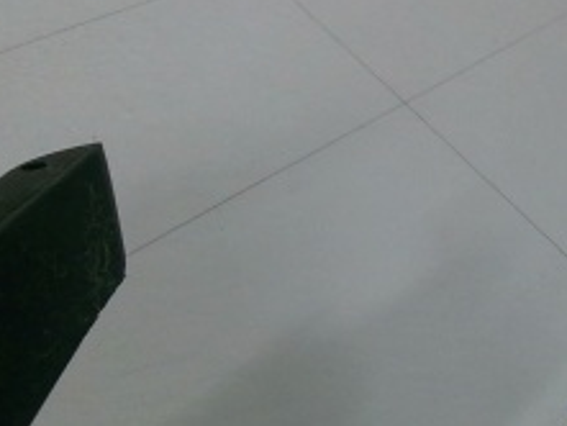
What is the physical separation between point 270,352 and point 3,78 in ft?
0.421

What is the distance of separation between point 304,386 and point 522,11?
0.586 feet

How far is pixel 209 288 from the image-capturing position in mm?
155

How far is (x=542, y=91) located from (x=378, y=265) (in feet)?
0.328

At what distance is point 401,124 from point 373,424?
0.099m

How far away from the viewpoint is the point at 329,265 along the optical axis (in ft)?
0.519

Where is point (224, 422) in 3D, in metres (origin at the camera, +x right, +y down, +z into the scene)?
(-0.013, 0.050, 0.136)

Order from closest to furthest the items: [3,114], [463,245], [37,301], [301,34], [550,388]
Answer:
[37,301] < [550,388] < [463,245] < [3,114] < [301,34]

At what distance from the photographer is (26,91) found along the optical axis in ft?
0.629

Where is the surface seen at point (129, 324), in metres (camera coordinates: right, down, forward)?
(-0.039, 0.029, 0.149)

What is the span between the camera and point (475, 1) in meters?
0.224

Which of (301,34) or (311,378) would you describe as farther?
(301,34)

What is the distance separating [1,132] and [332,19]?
12.0cm

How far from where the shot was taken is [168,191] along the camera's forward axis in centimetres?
17.1

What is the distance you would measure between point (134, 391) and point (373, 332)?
6.1 cm

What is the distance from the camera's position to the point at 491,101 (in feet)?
0.636

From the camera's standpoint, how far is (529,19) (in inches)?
8.61

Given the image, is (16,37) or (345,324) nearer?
(345,324)

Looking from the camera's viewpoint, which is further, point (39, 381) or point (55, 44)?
point (55, 44)

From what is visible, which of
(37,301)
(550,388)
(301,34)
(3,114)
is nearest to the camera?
(37,301)

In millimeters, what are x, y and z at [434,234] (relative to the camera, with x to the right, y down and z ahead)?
(46, 7, 164)

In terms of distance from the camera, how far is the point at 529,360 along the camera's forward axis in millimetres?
143

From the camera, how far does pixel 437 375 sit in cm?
14.1
